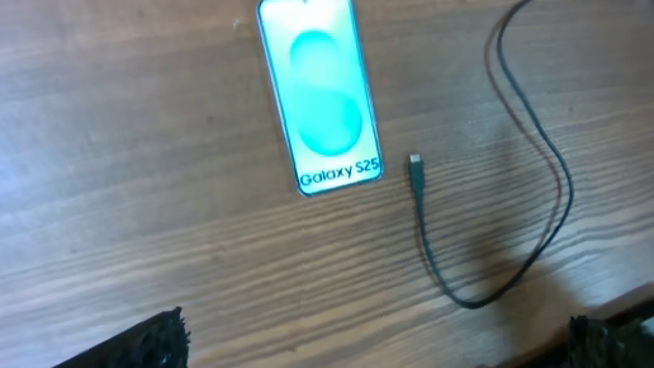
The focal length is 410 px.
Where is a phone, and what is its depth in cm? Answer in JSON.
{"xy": [313, 51], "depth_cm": 30.6}
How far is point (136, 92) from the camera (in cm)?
27.5
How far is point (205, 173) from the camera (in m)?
0.297
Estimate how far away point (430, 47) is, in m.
0.346
